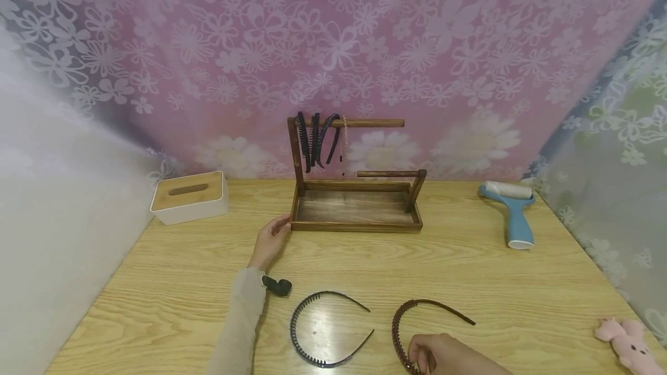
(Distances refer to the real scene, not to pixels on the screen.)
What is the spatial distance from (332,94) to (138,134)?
0.44m

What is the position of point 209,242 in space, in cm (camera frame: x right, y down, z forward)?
(-26.8, 14.0, 57.2)

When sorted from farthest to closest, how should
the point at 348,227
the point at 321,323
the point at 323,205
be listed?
1. the point at 323,205
2. the point at 348,227
3. the point at 321,323

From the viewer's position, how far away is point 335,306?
1.508 ft

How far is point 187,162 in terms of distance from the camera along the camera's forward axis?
0.68m

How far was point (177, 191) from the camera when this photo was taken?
0.61m

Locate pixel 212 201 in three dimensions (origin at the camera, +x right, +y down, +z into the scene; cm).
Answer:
(-27.7, 3.8, 60.5)

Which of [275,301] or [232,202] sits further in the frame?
[232,202]

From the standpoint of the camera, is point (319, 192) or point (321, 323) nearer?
point (321, 323)

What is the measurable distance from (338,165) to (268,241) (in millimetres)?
292

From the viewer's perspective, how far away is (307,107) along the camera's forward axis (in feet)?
1.77

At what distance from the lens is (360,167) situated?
682 millimetres

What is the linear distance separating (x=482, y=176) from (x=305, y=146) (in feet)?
1.64

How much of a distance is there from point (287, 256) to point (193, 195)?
0.929ft

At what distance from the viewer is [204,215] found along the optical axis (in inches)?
24.43

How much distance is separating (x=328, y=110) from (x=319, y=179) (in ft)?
0.76

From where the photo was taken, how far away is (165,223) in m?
0.61

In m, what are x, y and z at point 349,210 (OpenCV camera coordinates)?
(0.057, 0.065, 0.632)

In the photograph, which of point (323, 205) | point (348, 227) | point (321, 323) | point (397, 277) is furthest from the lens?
point (323, 205)

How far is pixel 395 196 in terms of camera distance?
65.4 centimetres

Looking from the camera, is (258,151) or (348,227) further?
(258,151)

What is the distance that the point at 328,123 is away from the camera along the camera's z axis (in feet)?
1.59

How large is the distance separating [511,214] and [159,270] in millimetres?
784
